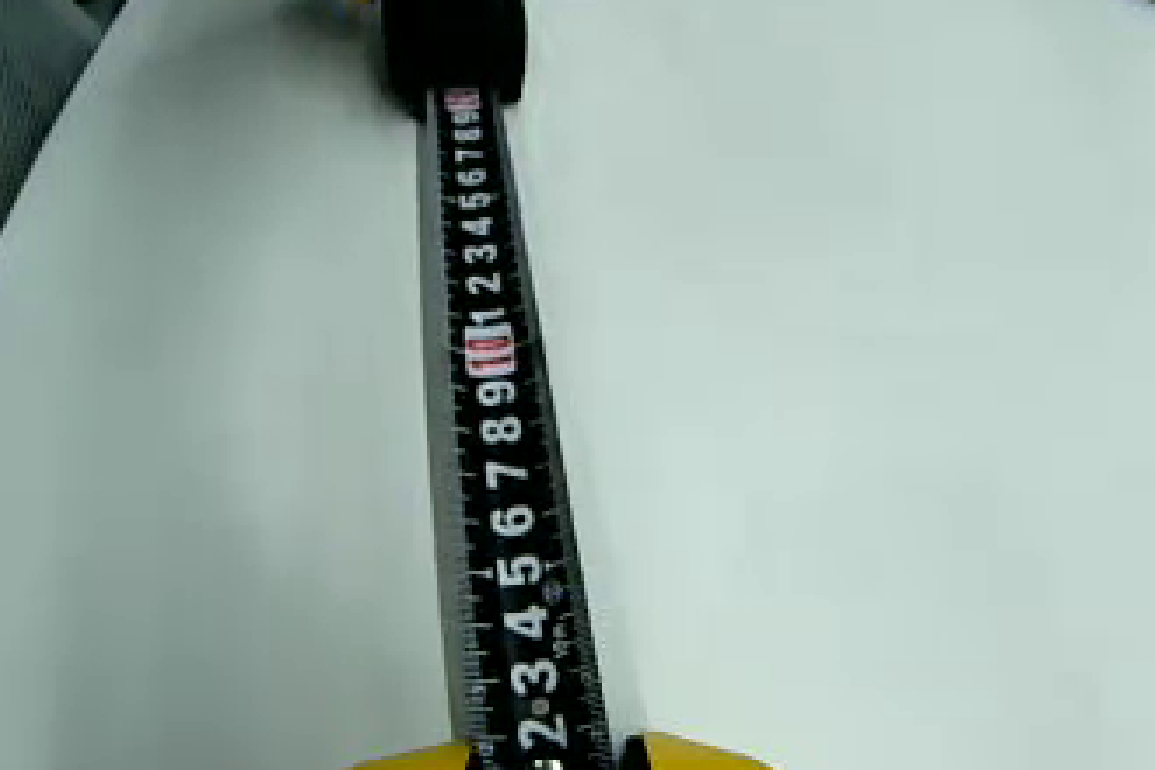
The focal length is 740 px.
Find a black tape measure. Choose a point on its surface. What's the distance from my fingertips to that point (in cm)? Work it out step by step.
Where the fingertips would meet: pixel (579, 713), depth ≈ 12.5 cm
Black tape measure: pixel (523, 649), depth ≈ 12.3 cm
Forward = object depth − fingertip depth = 12.3 − 12.5 = -0.2 cm
Right of the fingertips ≈ -1.0 cm
Down from the fingertips ≈ -1.4 cm
Distance = √(forward² + right² + down²) = √((-0.2)² + (-1.0)² + (-1.4)²) = 1.7 cm
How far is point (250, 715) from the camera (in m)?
0.13
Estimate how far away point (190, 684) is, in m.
0.13
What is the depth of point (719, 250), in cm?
19.0
